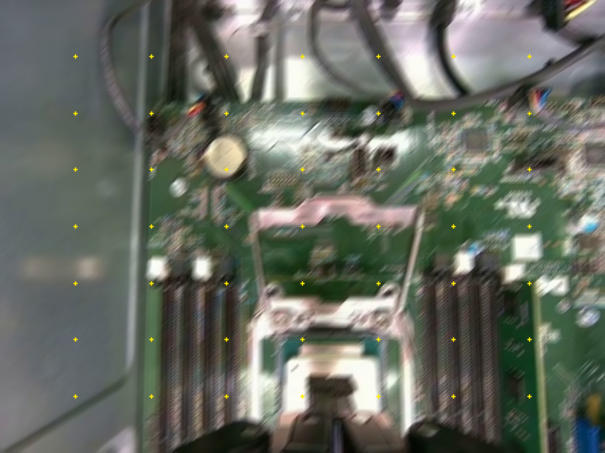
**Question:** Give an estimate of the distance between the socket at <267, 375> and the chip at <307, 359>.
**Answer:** 22 millimeters.

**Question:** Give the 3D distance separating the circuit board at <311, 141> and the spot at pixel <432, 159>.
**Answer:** 61 millimeters.

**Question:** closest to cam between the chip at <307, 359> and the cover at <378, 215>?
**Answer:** The cover.

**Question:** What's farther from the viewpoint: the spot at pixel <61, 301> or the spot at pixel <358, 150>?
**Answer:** The spot at pixel <358, 150>.

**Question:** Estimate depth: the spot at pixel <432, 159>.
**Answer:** 187 millimeters.

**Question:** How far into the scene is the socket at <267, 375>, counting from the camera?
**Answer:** 176 millimeters.

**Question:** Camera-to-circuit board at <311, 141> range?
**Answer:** 190 millimeters.

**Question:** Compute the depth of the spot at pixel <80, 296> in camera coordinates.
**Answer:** 137 millimeters.

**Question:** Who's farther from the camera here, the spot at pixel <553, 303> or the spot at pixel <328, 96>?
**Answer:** The spot at pixel <328, 96>.

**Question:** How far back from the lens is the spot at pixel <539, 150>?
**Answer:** 185 millimeters.

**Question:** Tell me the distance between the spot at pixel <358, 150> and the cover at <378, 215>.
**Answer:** 54 millimeters.

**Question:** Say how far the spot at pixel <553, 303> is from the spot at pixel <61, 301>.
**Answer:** 207 millimeters.

